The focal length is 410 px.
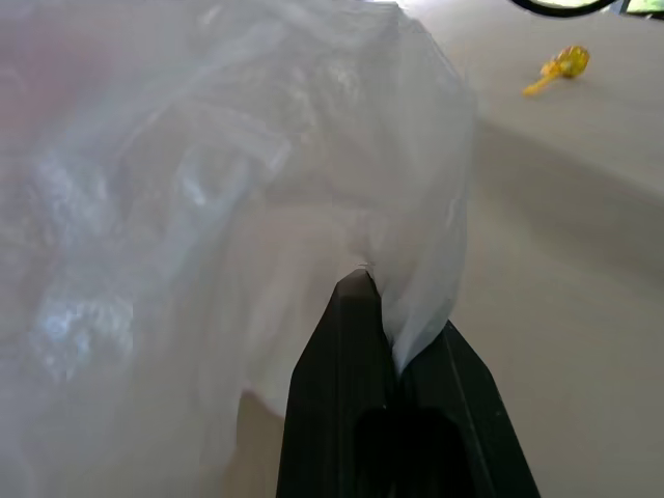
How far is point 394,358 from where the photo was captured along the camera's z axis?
0.212ft

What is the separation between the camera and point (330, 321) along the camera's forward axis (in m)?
0.067

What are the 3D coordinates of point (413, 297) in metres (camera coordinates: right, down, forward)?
(0.013, 0.008, 0.067)

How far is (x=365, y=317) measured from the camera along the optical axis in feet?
0.219

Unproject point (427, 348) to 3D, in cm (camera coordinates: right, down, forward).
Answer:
(1.5, 1.5, 6.3)

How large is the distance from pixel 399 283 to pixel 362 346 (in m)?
0.014

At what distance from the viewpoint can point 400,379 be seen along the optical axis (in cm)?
6.2

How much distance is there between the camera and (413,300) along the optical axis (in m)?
0.067

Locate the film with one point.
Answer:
(209, 209)

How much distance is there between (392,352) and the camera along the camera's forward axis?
6.5cm

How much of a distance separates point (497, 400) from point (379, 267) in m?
0.031

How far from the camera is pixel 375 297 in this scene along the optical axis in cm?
7.0

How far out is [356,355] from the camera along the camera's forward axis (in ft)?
0.204

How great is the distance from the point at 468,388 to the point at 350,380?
0.017 m
